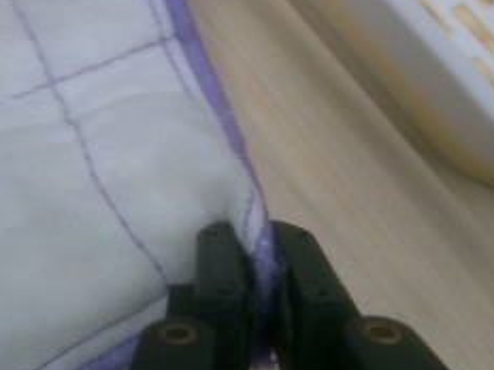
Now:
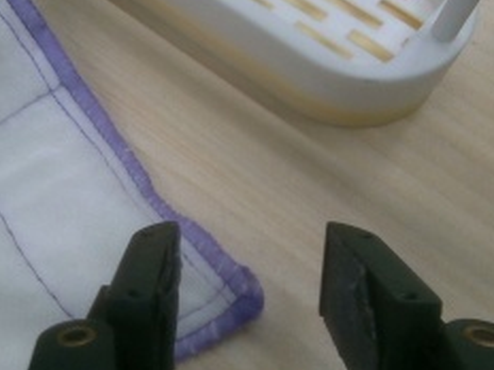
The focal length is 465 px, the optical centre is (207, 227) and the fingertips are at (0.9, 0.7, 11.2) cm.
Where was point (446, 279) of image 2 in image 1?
out of view
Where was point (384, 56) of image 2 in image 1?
out of view
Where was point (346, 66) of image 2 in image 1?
out of view
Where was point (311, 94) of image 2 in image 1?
[466, 143]
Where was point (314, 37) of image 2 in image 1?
[490, 80]
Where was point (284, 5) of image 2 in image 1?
[464, 32]
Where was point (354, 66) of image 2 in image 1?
out of view
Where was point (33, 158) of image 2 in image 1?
[130, 104]
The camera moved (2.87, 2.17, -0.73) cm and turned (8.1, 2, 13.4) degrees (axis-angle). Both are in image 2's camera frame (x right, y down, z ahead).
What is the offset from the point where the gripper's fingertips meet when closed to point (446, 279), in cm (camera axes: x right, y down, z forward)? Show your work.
Match in image 1: out of view, so can't triangulate
Estimated depth ≈ 13.8 cm
Right of the camera = (x − centre x) × depth / focal length = (446 − 207) × 13.8 / 465 = 7.1 cm
Down from the camera = (y − centre y) × depth / focal length = (279 − 227) × 13.8 / 465 = 1.5 cm
Offset = (right, down, depth) − fingertips = (7.1, 1.5, 13.8) − (0.9, 0.7, 11.2) = (6.2, 0.8, 2.6) cm
Between the fingers? no
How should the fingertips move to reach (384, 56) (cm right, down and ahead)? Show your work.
Match in image 1: out of view, so can't triangulate
Estimated depth ≈ 14.9 cm
Right of the camera = (x − centre x) × depth / focal length = (384 − 207) × 14.9 / 465 = 5.7 cm
Down from the camera = (y − centre y) × depth / focal length = (56 − 227) × 14.9 / 465 = -5.5 cm
Offset = (right, down, depth) − fingertips = (5.7, -5.5, 14.9) − (0.9, 0.7, 11.2) = (4.8, -6.2, 3.7) cm
Between the fingers? no
